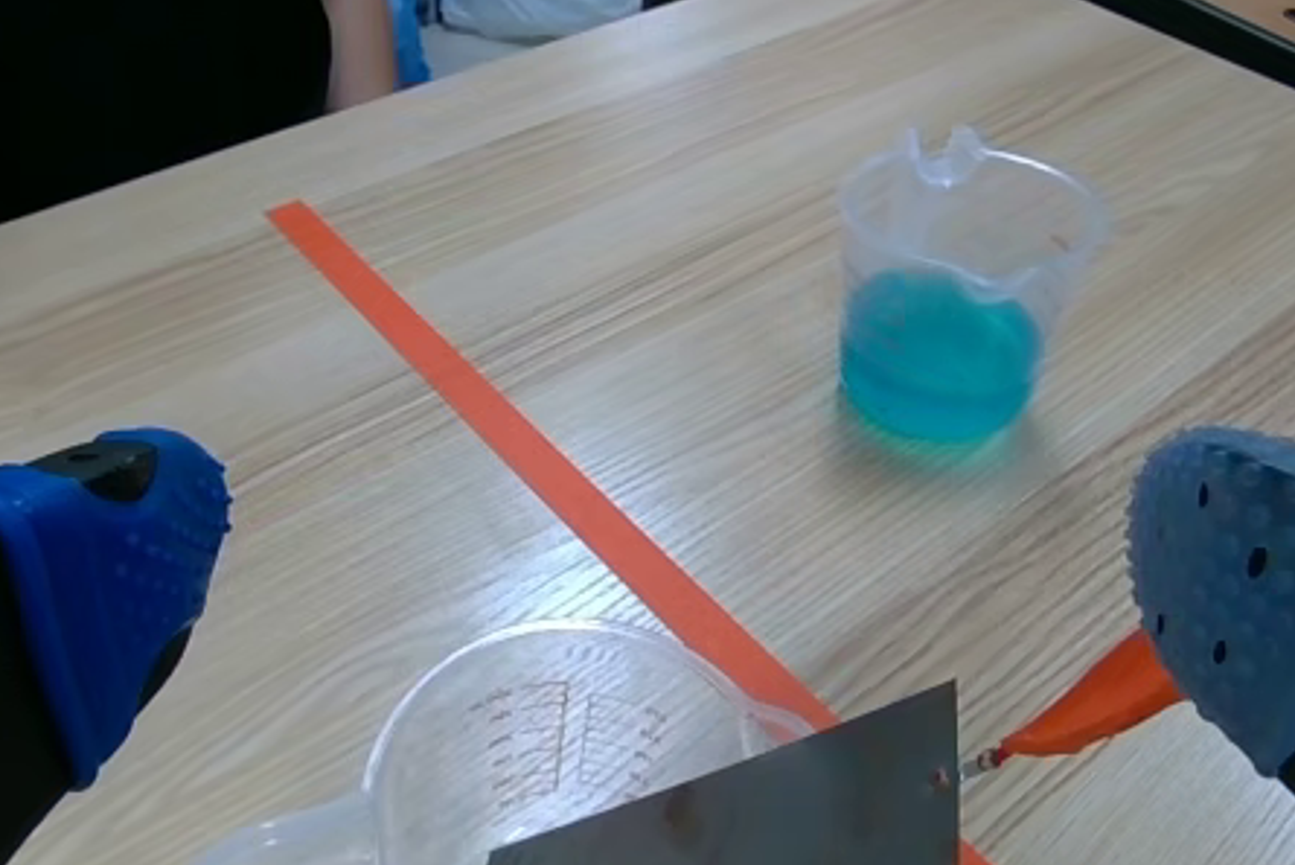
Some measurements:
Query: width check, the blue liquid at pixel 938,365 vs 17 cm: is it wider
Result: No.
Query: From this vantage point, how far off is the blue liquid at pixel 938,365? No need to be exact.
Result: The camera is 42 cm from the blue liquid at pixel 938,365.
